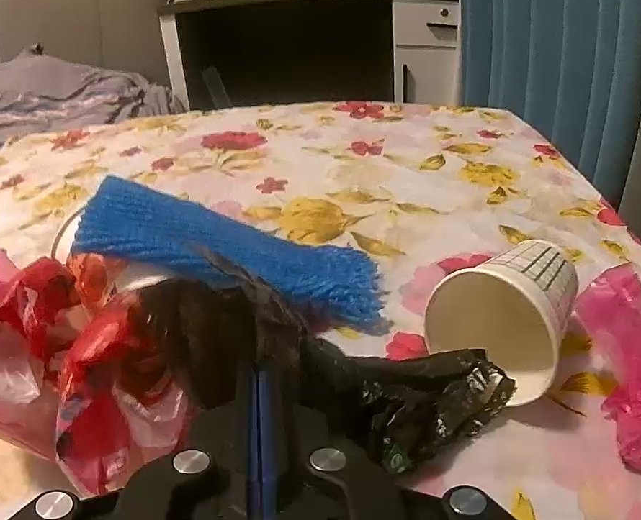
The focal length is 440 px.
- Next: the paper cup at pixel (503, 314) or the floral tablecloth at pixel (402, 170), which is closer to the camera?
a: the floral tablecloth b: the paper cup
- b
- Give me the range from the camera to the crumpled black plastic bag at pixel (330, 365).
a: 7.3 centimeters b: 29.2 centimeters c: 14.6 centimeters
- c
- How far is the point at (426, 133) from where the picture was taken?
a: 72.5 centimeters b: 48.9 centimeters
- b
- What distance separates the point at (82, 187) from the camera?
a: 23.5 centimeters b: 128.8 centimeters c: 41.4 centimeters d: 73.0 centimeters
- c
- how far away is the point at (366, 4) from the camera in this shot
a: 120.2 centimeters b: 65.3 centimeters c: 221.4 centimeters d: 35.5 centimeters
- a
- which of the point at (485, 277) and the point at (397, 32) does the camera see from farther away
a: the point at (485, 277) b: the point at (397, 32)
- b
- Find the distance between the point at (178, 101) and the camera.
a: 131.7 centimeters b: 205.5 centimeters
- a
